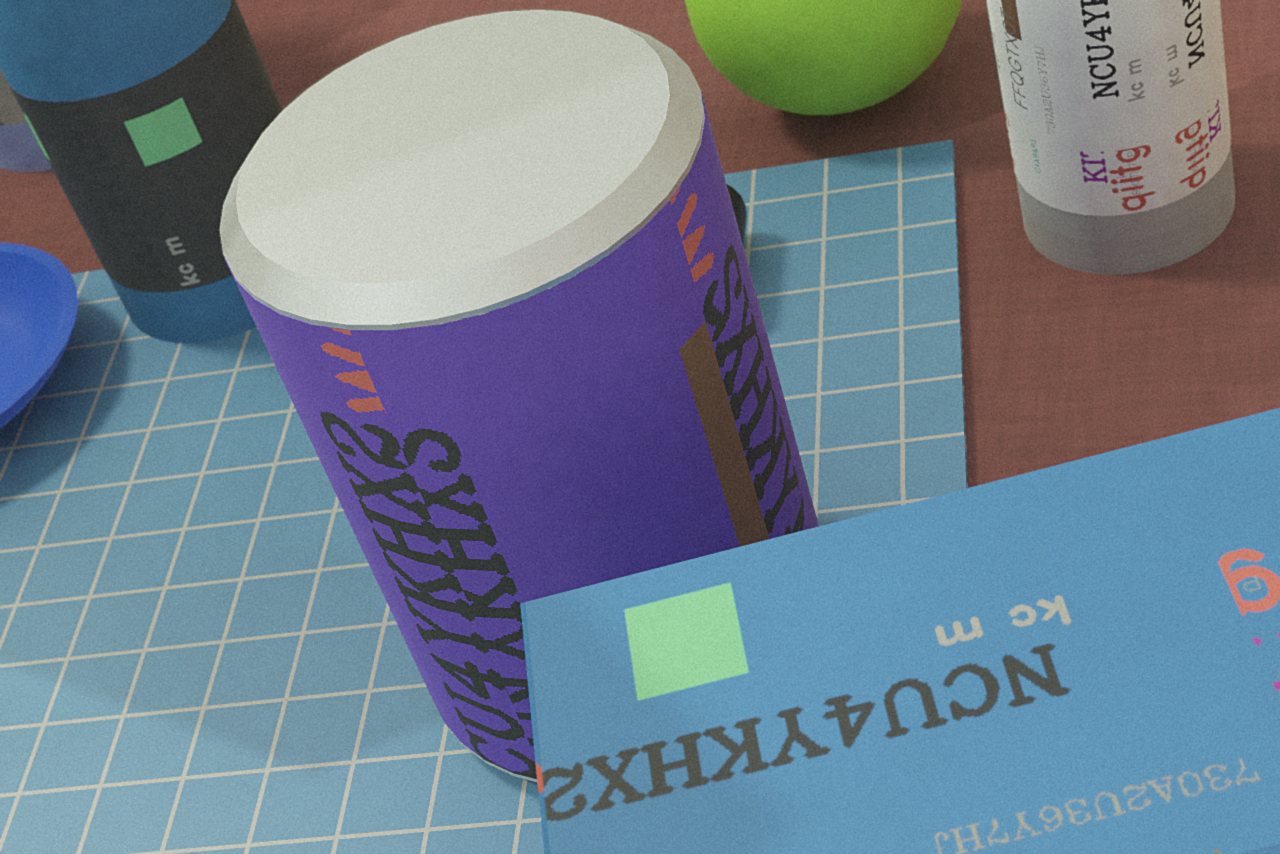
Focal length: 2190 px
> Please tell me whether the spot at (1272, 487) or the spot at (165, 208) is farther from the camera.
The spot at (165, 208).
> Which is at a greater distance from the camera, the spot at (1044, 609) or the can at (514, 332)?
The can at (514, 332).
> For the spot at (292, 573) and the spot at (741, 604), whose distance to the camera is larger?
The spot at (292, 573).
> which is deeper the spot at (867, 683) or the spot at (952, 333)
The spot at (952, 333).
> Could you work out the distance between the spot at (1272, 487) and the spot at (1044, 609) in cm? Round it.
3cm.
